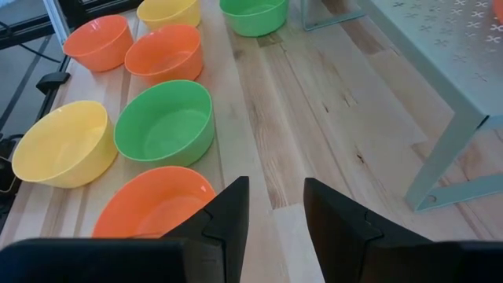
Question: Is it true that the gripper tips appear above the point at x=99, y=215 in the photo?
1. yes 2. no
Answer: 1. yes

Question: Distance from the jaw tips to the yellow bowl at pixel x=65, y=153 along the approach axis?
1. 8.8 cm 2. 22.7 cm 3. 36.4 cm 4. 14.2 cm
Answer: 2. 22.7 cm

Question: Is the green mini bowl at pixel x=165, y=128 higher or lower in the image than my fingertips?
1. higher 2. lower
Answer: 1. higher

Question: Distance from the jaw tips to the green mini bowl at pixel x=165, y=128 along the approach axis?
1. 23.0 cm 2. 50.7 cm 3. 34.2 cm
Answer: 1. 23.0 cm

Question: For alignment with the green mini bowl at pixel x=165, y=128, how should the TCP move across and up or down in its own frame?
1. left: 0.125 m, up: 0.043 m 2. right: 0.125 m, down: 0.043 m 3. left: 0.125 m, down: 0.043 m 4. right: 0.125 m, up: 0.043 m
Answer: 3. left: 0.125 m, down: 0.043 m

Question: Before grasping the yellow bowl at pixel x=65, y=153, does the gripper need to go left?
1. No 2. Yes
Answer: 2. Yes

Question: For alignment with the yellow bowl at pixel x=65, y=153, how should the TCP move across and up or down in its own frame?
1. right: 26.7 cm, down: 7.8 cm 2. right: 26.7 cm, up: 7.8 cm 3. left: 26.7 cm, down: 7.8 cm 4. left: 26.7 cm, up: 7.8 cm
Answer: 3. left: 26.7 cm, down: 7.8 cm

